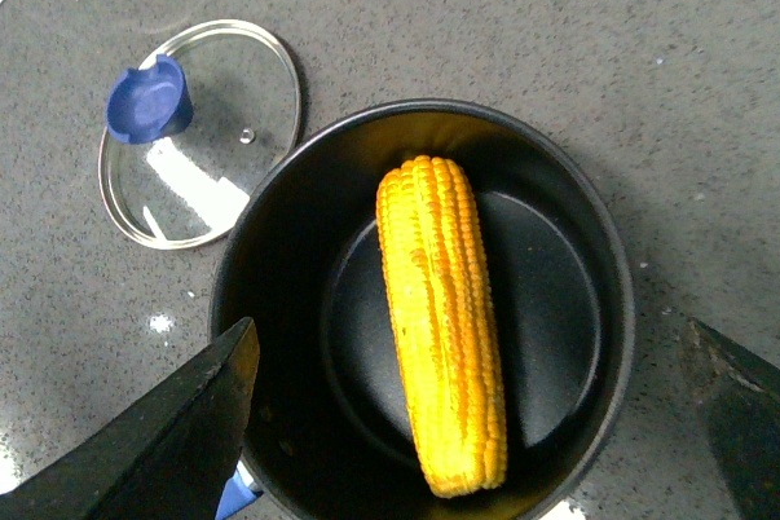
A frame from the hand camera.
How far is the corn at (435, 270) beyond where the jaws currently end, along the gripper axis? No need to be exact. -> Around 4 inches
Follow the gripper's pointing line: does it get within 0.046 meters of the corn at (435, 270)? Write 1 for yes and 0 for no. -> 0
